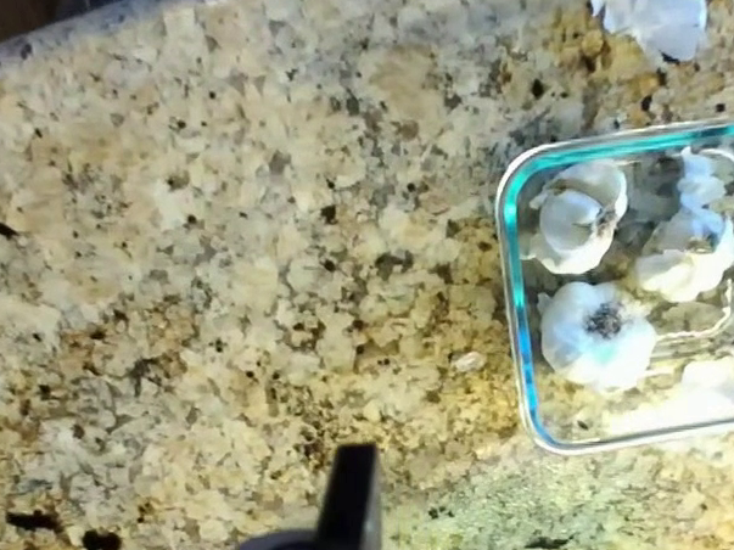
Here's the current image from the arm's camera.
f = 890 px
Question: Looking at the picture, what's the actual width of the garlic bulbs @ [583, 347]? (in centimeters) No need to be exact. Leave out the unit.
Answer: 6

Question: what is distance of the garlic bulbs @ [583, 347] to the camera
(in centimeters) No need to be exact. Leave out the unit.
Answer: 48

